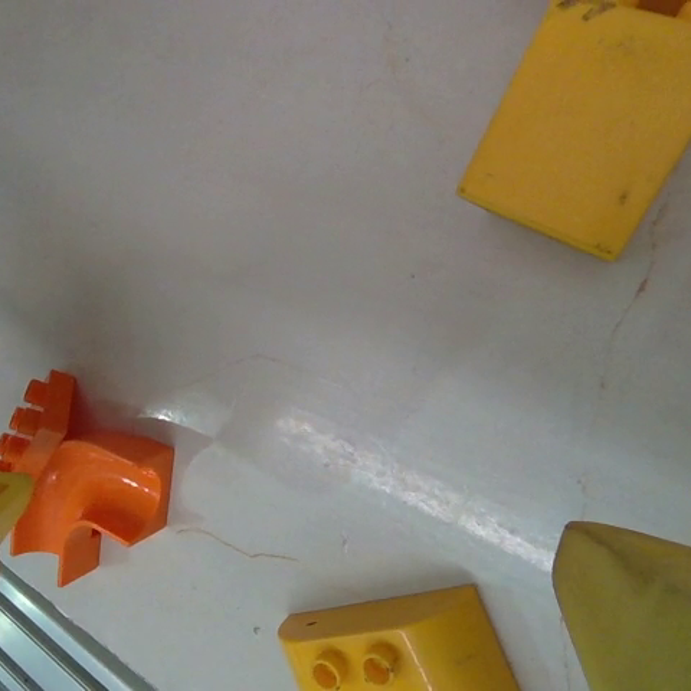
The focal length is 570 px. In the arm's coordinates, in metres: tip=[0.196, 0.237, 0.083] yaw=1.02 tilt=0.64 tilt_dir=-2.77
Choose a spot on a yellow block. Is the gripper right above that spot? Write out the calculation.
Yellow block: at (613, 87)
Where the gripper would land: (407, 446)
Gap right in the image ≈ 0.045 m
Gap up in the image ≈ 0.078 m
Image right, in the arm's axes = (cos(yaw), sin(yaw)) = (cos(1.02), sin(1.02)) = (0.523, 0.852)
Image up, in the arm's axes = (-sin(yaw), cos(yaw)) = (-0.852, 0.523)
Move = gap right · image right + gap up · image up = 0.045 · (0.523, 0.852) + 0.078 · (-0.852, 0.523) = (-0.043, 0.079) m
Target = tip + move = (0.196, 0.237) + (-0.043, 0.079) = (0.153, 0.316) m
Distance to move = √((-0.043)² + 0.079²) = 0.090 m
Lined up (within 0.02 m)? 0.090 ≥ 0.02, so no
